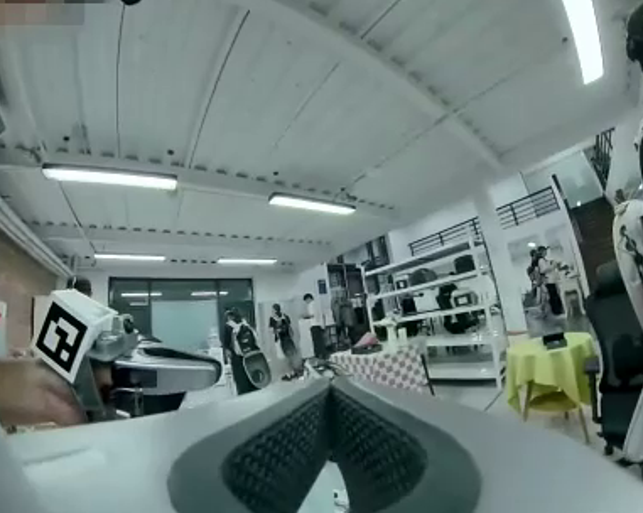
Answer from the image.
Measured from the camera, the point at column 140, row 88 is 1.47 m away.
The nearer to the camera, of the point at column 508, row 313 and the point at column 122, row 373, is the point at column 122, row 373.
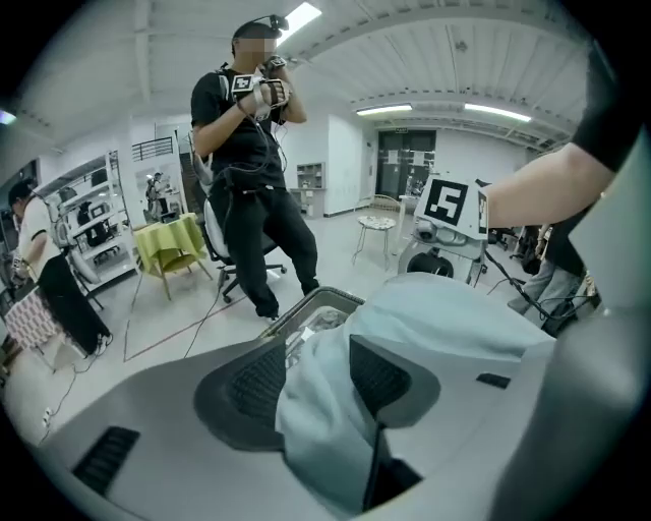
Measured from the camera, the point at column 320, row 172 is 3.28 m away.
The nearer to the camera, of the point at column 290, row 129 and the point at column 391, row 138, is the point at column 290, row 129.
